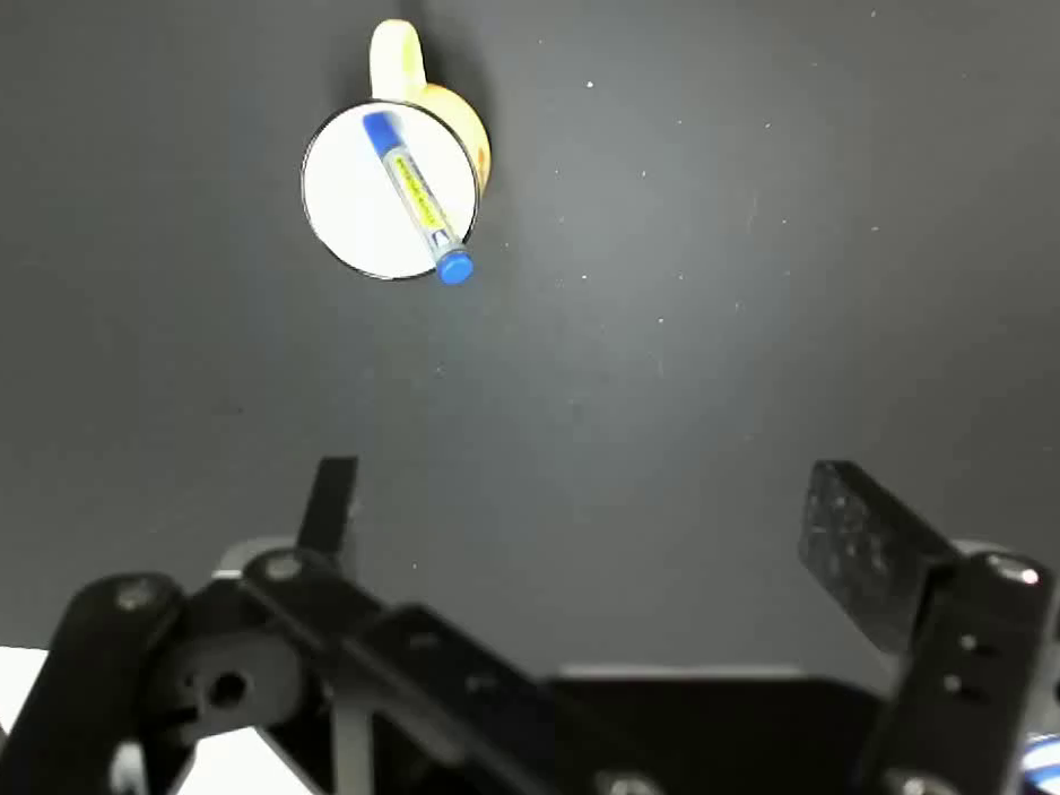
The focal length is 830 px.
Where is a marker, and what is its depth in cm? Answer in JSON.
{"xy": [445, 248], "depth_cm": 41.8}
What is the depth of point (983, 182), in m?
0.46
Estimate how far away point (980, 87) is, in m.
0.43
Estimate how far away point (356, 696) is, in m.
0.09
